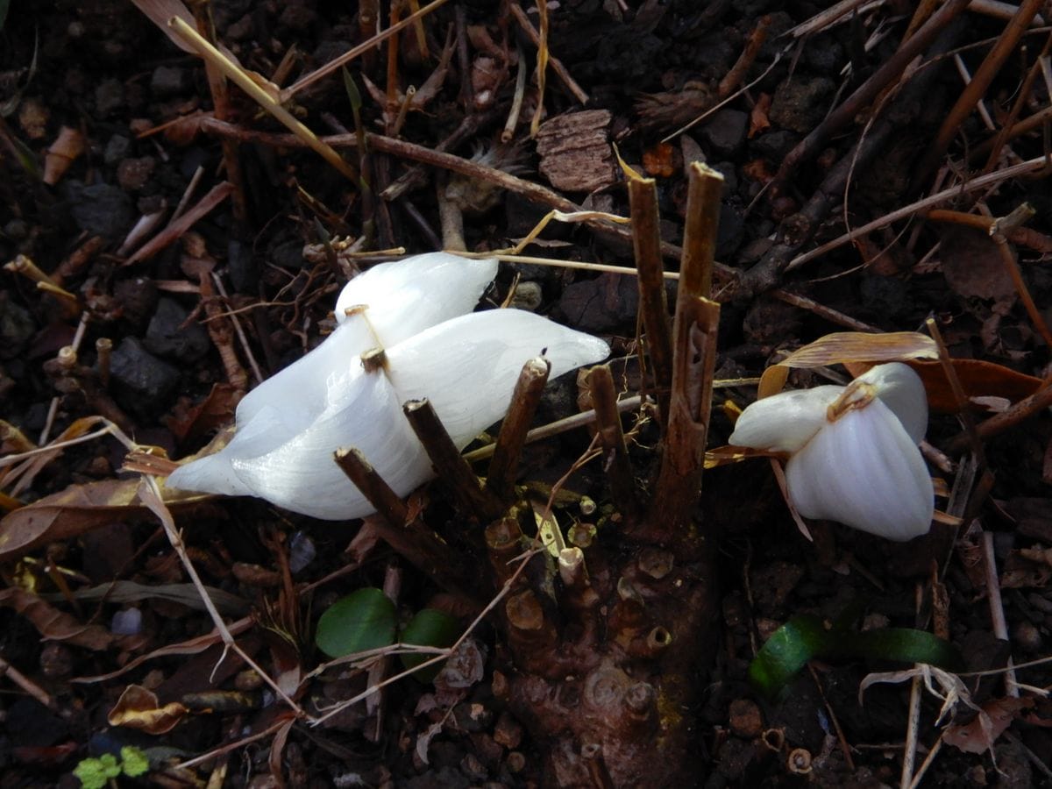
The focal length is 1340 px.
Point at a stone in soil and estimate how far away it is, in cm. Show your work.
Position in the image: (600, 302)
Edge pixels: (559, 309), (638, 295)
Size in pixels = √((638 - 559)² + (309 - 295)²) = 80 px
Real size ≈ 1.6 cm
Depth = focal length · real size / size in pixels = 1340 · 1.6 / 80 = 26.8 cm
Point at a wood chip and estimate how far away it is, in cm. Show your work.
Position in the image: (577, 151)
Edge pixels: (573, 112), (579, 190)
Size in pixels = √((579 - 573)² + (190 - 112)²) = 78 px
Real size ≈ 1.6 cm
Depth = focal length · real size / size in pixels = 1340 · 1.6 / 78 = 27.5 cm
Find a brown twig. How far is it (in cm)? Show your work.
Position in the image: (689, 364)
Edge pixels: (667, 541), (708, 168)
Size in pixels = √((708 - 667)² + (541 - 168)²) = 375 px
Real size ≈ 5.6 cm
Depth = focal length · real size / size in pixels = 1340 · 5.6 / 375 = 20.0 cm
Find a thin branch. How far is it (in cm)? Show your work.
Position in the image: (651, 286)
Edge pixels: (641, 179), (666, 425)
Size in pixels = √((666 - 641)² + (425 - 179)²) = 247 px
Real size ≈ 3.8 cm
Depth = focal length · real size / size in pixels = 1340 · 3.8 / 247 = 20.6 cm
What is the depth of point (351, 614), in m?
0.25
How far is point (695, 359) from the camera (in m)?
0.20
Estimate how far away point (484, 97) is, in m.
0.28
